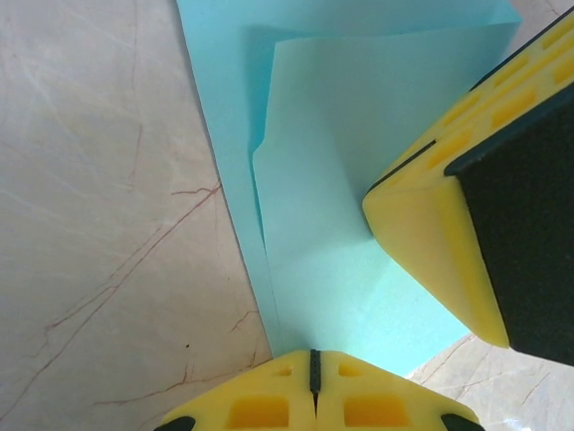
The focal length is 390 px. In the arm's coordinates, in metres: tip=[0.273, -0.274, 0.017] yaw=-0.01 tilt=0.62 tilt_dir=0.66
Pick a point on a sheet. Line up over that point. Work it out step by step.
Sheet: pixel (318, 164)
Where the gripper would land: (310, 369)
Gap right in the image ~ 0.001 m
Gap up in the image ~ 0.049 m
Image right, in the arm's axes = (cos(yaw), sin(yaw)) = (cos(-0.01), sin(-0.01)) = (1.000, -0.010)
Image up, in the arm's axes = (-sin(yaw), cos(yaw)) = (0.010, 1.000)
Move = gap right * image right + gap up * image up = 0.001 * (1.000, -0.010) + 0.049 * (0.010, 1.000) = (0.001, 0.049) m
New position = tip + move = (0.273, -0.274) + (0.001, 0.049) = (0.274, -0.225) m
Length of the move = sqrt(0.001**2 + 0.049**2) = 0.049 m
Already lined up (within 0.02 m)? 0.049 >= 0.02, so no
